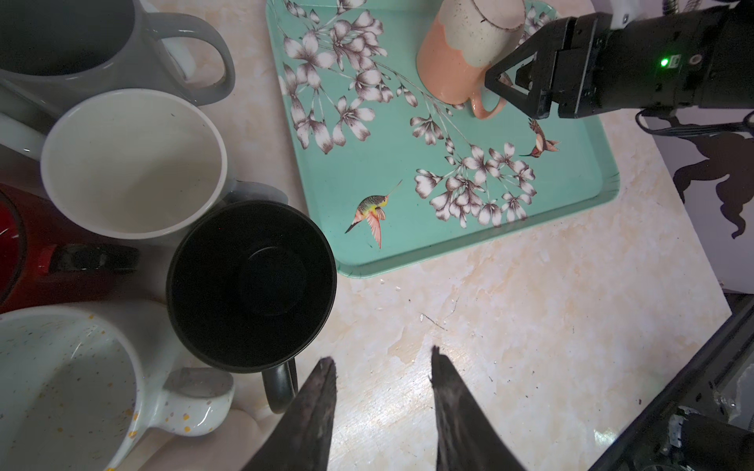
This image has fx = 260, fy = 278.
the black mug seen at 251,285 side relative to gripper (left/right): left
fingers to the black mug seen at 251,285 forward along the approach axis (centimetres): 12.6
